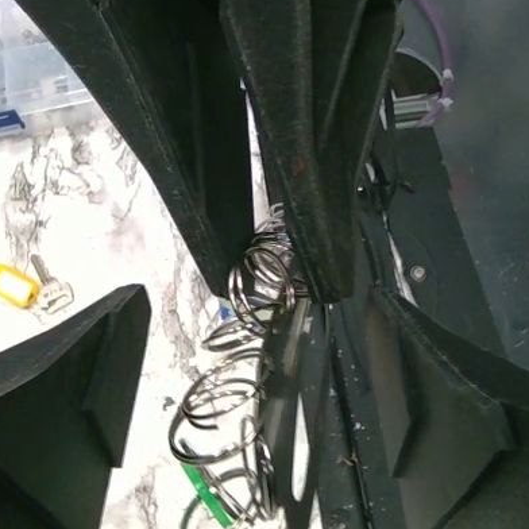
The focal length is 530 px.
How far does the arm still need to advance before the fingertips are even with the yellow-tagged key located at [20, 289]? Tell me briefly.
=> 144 mm more.
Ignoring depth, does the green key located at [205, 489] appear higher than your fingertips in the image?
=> No.
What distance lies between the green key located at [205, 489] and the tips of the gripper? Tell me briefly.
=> approx 244 mm
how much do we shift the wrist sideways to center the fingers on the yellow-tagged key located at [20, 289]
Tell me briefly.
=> 191 mm left.
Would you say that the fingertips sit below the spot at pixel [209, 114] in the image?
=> Yes.
